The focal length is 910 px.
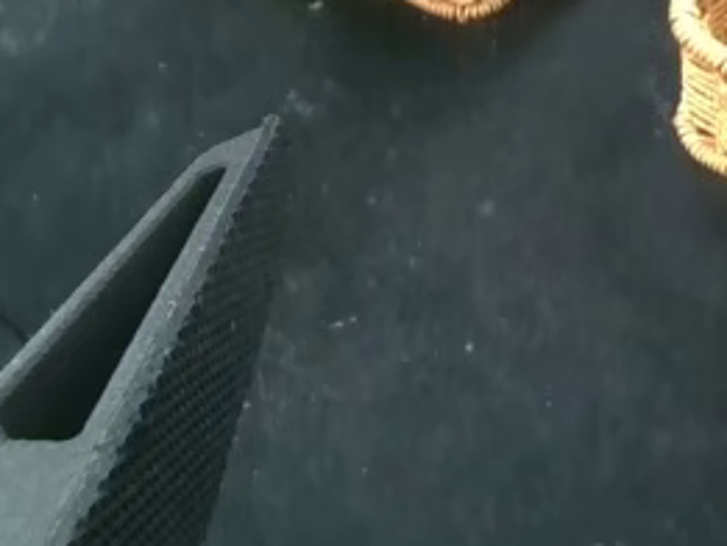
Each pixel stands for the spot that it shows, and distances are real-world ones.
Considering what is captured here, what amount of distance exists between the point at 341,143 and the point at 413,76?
0.152 ft

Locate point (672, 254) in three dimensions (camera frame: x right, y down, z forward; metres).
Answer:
(0.117, -0.006, 0.332)

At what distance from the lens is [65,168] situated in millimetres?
453

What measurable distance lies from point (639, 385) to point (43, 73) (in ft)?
1.125

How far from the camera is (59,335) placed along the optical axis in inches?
3.82

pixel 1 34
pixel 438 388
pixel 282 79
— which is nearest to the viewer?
pixel 438 388

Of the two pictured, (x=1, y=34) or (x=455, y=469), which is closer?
(x=455, y=469)

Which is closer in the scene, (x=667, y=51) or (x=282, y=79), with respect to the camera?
(x=667, y=51)

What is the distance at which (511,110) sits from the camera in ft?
1.276

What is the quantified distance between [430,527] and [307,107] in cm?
20.3

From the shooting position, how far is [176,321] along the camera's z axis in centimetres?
9.8

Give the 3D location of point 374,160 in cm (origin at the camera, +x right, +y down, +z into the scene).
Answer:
(0.6, -4.9, 40.0)

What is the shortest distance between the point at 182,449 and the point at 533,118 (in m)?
0.311

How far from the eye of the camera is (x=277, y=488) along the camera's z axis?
13.47 inches

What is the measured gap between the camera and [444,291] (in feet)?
1.174

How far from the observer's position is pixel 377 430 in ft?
1.116

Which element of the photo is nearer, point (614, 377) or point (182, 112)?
point (614, 377)

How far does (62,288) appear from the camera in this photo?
1.371ft

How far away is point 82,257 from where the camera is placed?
1.389ft

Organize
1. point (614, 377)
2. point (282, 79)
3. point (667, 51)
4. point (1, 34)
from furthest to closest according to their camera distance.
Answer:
point (1, 34) → point (282, 79) → point (667, 51) → point (614, 377)

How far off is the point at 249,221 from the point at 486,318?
240 mm

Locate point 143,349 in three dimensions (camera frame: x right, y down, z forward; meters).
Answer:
(-0.021, 0.007, 0.095)

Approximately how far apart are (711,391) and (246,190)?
0.780ft
